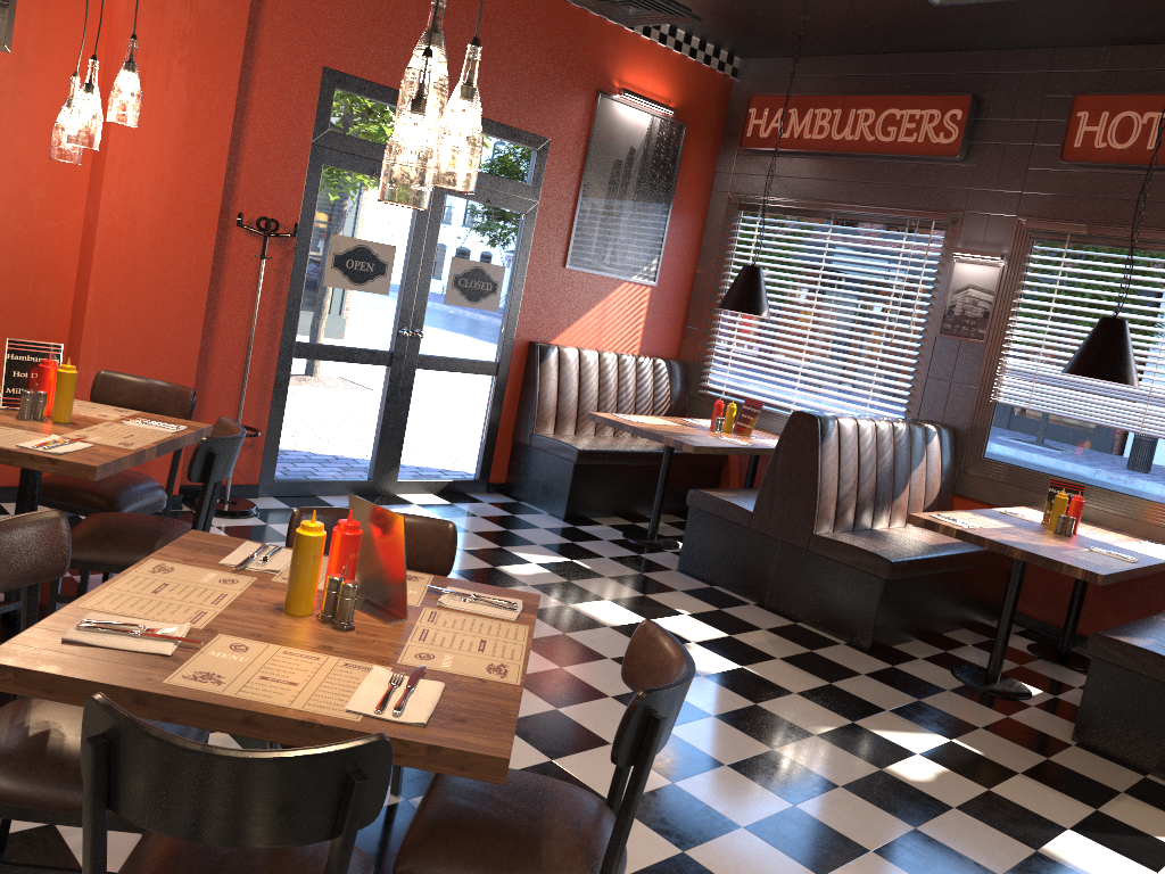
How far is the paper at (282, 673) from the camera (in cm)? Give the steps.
Opposite edges: (165, 680), (360, 717)
Real size: about 38.4 cm
Apparent size = sqrt((360 - 165)^2 + (717 - 680)^2) = 198 px
Focal length: about 1010 px
Distance from the camera = focal length * real size / apparent size = 1010 * 38.4 / 198 = 195.9 cm
